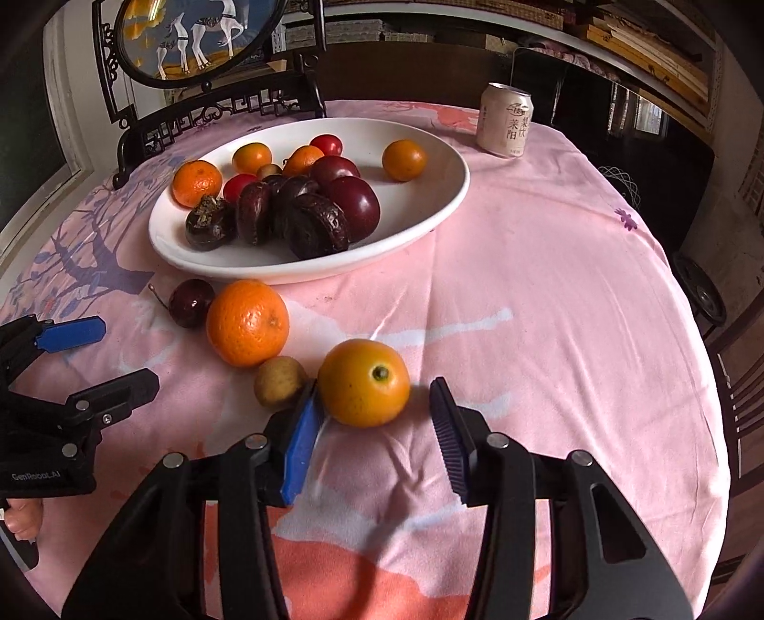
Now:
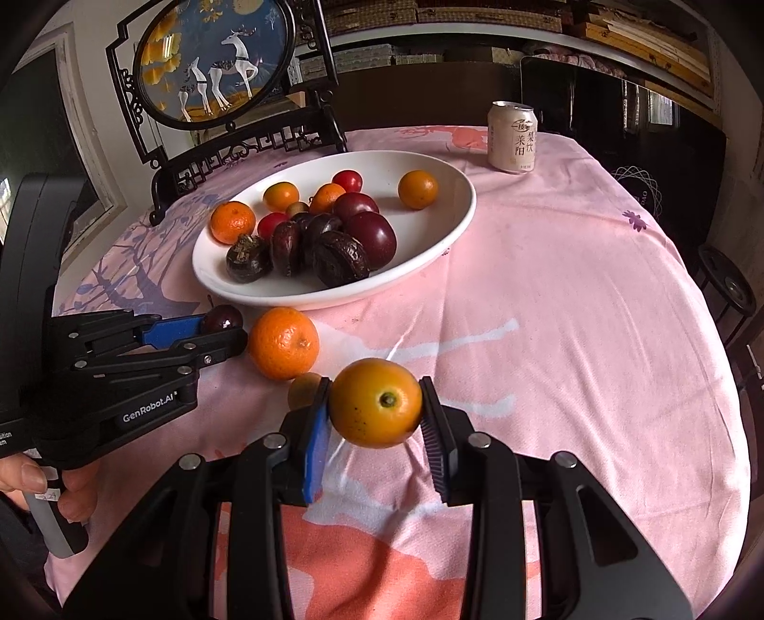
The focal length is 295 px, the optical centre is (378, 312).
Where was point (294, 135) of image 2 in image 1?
[271, 99]
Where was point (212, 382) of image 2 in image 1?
[164, 367]
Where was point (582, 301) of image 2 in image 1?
[576, 295]
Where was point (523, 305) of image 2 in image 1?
[516, 293]
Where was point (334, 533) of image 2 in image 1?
[310, 550]
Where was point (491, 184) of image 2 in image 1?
[479, 164]
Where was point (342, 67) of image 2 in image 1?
[329, 39]
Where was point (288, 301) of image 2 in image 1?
[254, 273]
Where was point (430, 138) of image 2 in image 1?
[414, 113]
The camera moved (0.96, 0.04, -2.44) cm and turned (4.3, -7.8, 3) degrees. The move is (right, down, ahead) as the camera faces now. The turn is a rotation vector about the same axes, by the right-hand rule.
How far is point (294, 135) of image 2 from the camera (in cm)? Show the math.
In image 1: (271, 99)
Lens distortion: too large to triangulate
Depth ≈ 44.0 cm
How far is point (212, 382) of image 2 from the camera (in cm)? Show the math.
In image 1: (164, 367)
Lens distortion: too large to triangulate
Depth ≈ 16.9 cm
